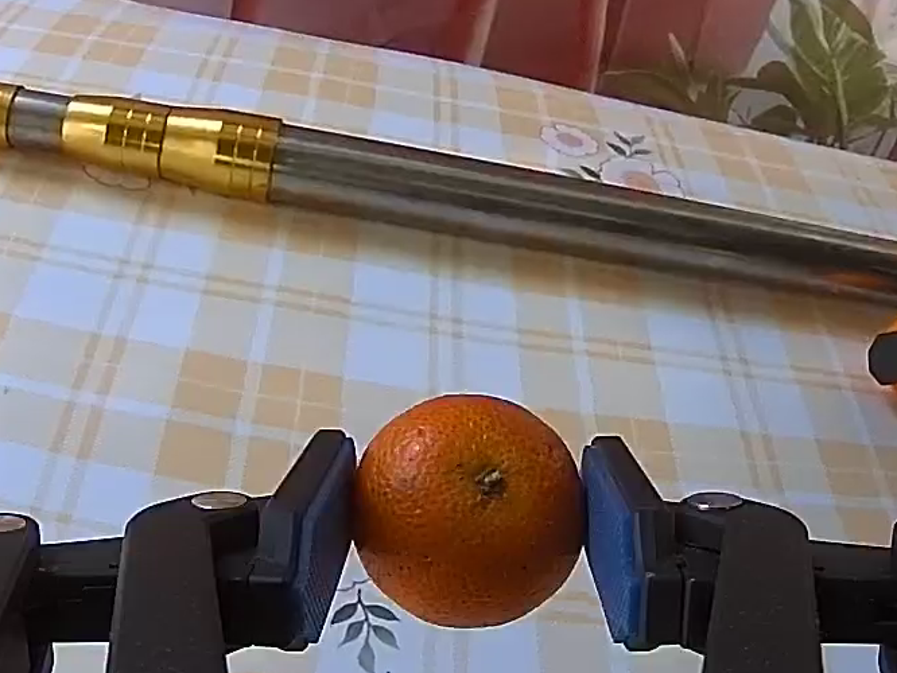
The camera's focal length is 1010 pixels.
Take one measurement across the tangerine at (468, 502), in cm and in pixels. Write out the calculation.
Real size ≈ 3.2 cm
Edge pixels: (468, 395), (468, 626)
Size in the image = 626 - 395 = 231 px
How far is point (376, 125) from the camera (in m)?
0.425
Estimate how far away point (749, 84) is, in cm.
81.7
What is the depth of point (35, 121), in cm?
34.2
